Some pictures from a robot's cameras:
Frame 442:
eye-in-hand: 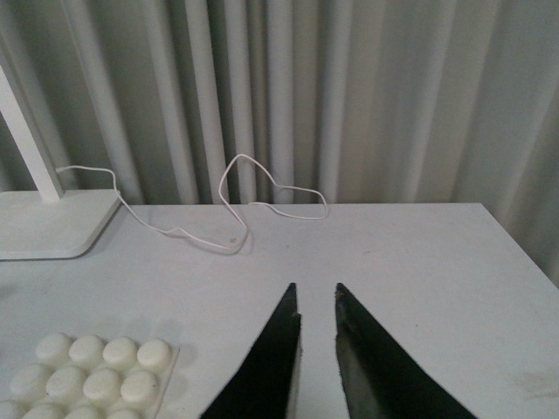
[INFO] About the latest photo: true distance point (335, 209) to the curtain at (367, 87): 183 millimetres.
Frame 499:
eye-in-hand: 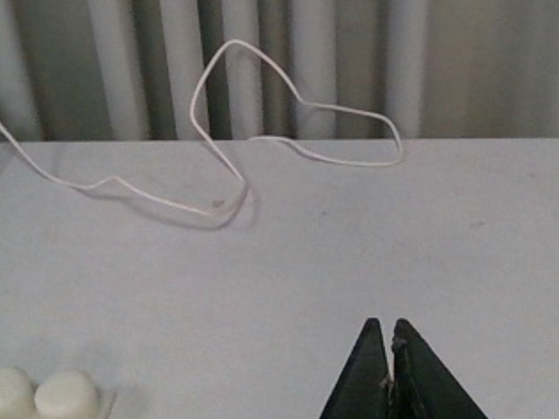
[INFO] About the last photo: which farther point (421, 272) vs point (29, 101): Point (29, 101).
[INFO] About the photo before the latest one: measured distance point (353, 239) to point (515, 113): 296 millimetres.
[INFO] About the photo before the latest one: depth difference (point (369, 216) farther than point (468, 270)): 103 millimetres.
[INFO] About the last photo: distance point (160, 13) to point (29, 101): 138 millimetres.
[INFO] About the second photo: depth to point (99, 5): 551 millimetres.
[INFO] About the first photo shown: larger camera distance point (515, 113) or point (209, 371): Point (515, 113).
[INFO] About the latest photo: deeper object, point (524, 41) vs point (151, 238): Point (524, 41).
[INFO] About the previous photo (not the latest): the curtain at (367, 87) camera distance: 500 millimetres.
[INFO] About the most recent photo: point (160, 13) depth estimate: 556 millimetres.
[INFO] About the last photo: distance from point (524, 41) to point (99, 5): 343 millimetres.
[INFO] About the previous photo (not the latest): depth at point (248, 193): 551 millimetres.
